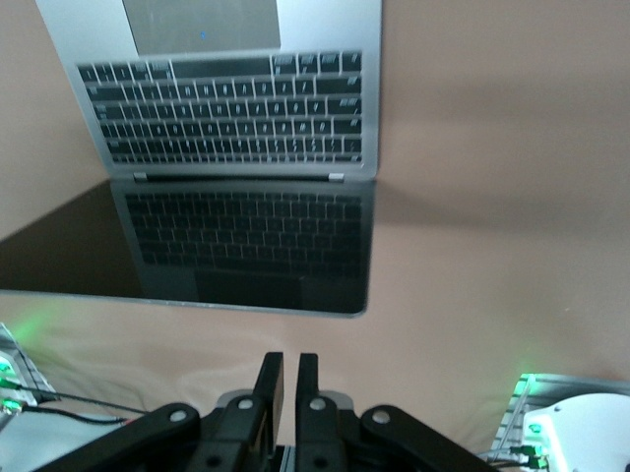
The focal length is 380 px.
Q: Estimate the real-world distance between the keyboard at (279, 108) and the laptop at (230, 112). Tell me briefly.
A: 4.8 cm or so.
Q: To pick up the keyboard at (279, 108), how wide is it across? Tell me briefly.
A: I'd say 9.8 cm.
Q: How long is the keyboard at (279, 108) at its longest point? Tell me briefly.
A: Looks like 26.8 cm.
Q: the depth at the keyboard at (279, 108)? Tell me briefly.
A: Approximately 35.6 cm.
